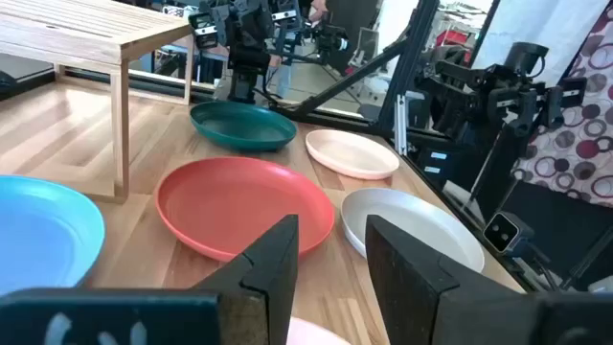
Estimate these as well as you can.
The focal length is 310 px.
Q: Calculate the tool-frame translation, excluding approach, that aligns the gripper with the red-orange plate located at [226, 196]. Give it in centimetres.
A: 11.7cm to the left, 10.7cm down.
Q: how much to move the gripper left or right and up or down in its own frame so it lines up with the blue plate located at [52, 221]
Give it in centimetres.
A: 24.4cm to the left, 8.0cm down.
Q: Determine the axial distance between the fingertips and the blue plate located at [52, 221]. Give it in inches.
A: 5.9in.
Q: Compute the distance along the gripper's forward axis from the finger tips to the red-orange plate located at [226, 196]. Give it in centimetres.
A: 26.9cm.
